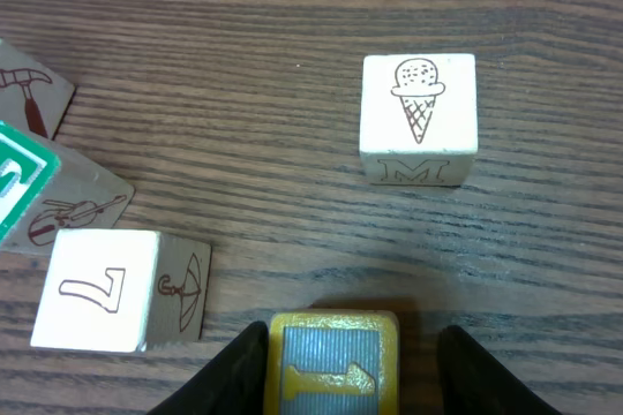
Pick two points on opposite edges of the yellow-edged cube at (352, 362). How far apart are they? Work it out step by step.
Physical size ≈ 2.9 cm
Edge pixels: (268, 362), (398, 362)
Size in pixels = 398 - 268 = 130 px
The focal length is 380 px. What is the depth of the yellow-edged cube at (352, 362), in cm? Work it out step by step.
Depth = focal length * physical size / size in pixels = 380 * 2.9 / 130 = 8.5 cm
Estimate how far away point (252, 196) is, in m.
0.13
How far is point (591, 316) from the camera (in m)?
0.11
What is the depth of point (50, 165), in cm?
10.4
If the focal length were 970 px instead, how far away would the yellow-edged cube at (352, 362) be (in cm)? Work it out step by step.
Depth = focal length * physical size / size in pixels = 970 * 2.9 / 130 = 21.6 cm
